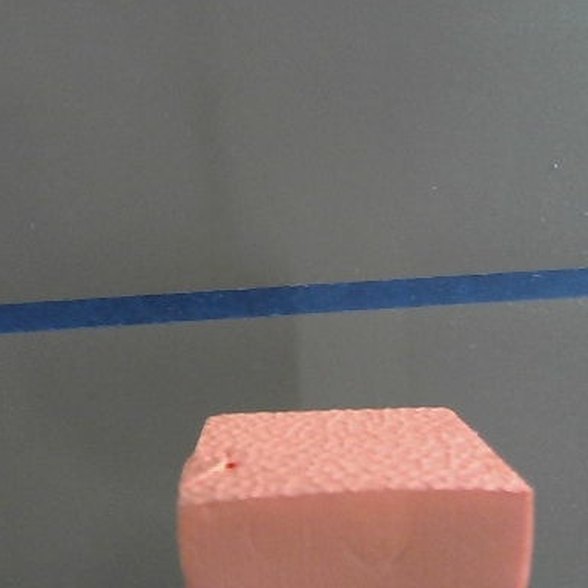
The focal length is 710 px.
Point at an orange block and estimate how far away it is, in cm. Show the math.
Pixel: (346, 496)
Endpoints: (178, 498), (531, 498)
Apparent span = 531 - 178 = 353 px
True span ≈ 5.3 cm
Distance from the camera = focal length × true span / apparent span = 710 × 5.3 / 353 = 10.7 cm
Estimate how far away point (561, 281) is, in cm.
24.3
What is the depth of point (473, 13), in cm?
25.3
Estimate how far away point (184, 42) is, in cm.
25.1
